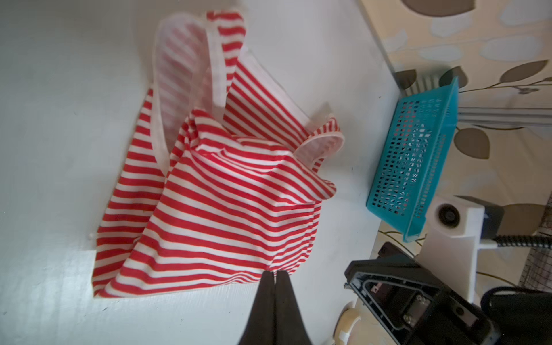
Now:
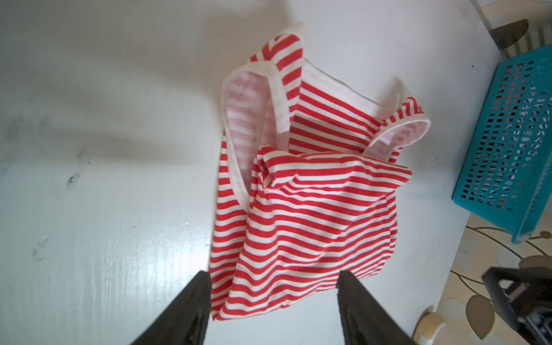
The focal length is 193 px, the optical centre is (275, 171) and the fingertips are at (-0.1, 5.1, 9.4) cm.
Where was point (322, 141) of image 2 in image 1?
[255, 130]
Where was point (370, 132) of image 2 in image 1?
[300, 138]
